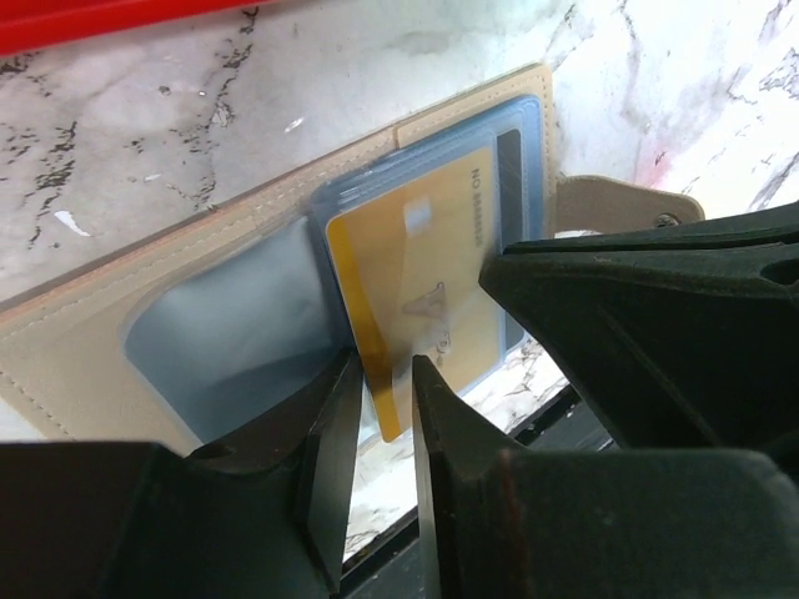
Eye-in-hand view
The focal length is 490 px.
Does the tan card holder near (70, 379) appear to the left of the jaws?
a: Yes
b: No
a
left or right: the red tray near (34, 24) position relative to gripper in the image?
a: right
b: left
b
Moving the red tray near (34, 24) toward the tan card holder near (70, 379): up or down, as seen in the picture?
a: up
b: down
b
